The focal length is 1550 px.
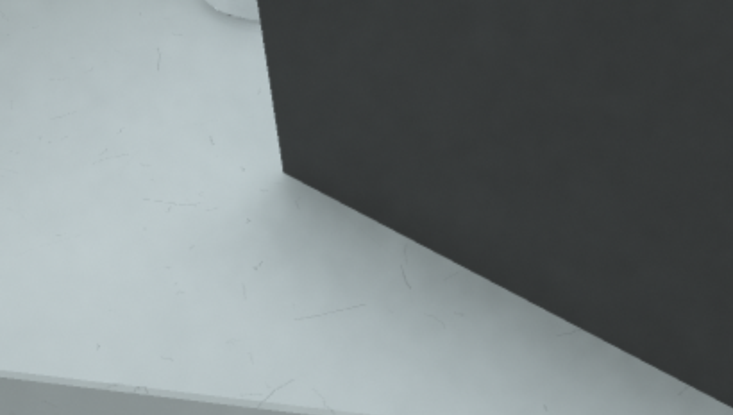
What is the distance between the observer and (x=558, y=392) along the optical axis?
58.9 cm

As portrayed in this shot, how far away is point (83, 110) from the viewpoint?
32.55 inches

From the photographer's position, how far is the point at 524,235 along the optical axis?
624 millimetres

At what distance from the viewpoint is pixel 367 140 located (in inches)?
26.86

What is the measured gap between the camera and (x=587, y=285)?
0.606 meters

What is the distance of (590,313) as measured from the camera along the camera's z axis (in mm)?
613

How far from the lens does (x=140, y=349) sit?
641 millimetres

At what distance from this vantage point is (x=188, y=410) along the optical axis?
0.616 meters
